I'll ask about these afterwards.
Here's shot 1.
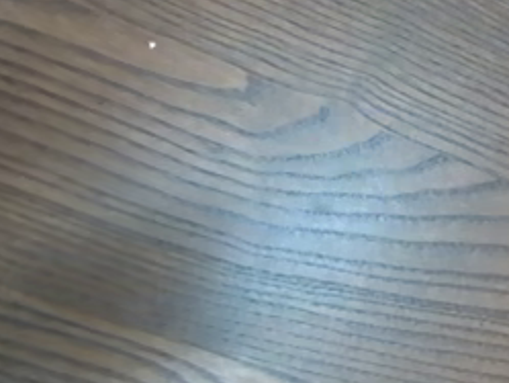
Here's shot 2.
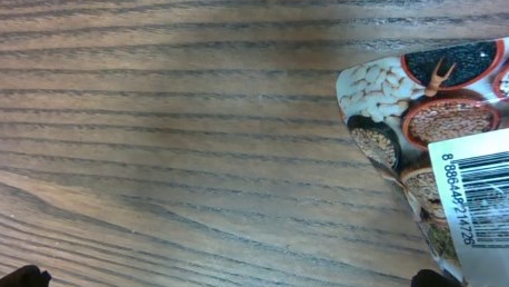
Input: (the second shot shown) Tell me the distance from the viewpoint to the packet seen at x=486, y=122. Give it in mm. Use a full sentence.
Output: From where the picture was taken, the packet seen at x=486, y=122 is about 93 mm away.
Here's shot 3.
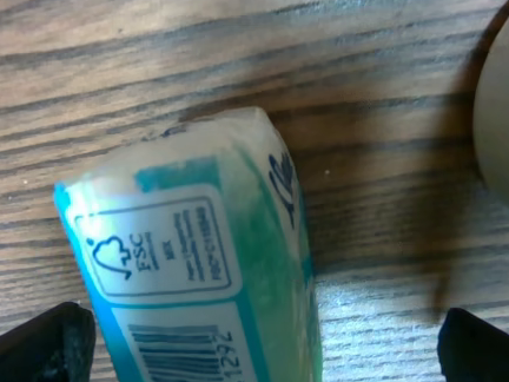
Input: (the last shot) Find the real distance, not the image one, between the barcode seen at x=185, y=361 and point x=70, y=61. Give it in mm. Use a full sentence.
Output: The distance from the barcode seen at x=185, y=361 to point x=70, y=61 is 75 mm.
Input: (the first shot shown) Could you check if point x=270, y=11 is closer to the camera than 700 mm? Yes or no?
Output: yes
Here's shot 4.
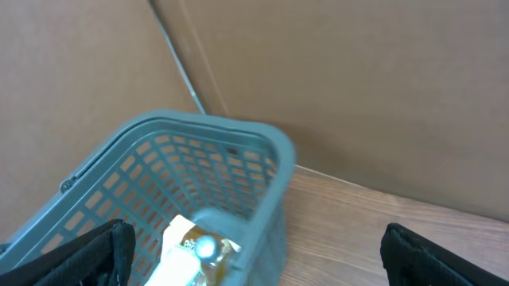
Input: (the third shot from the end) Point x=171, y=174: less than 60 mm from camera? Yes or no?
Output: no
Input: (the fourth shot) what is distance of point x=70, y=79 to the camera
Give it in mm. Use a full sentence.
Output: Relative to the camera, point x=70, y=79 sits at a depth of 439 mm.
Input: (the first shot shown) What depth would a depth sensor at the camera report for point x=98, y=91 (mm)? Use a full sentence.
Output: As far as I can tell, point x=98, y=91 is 287 mm from the camera.
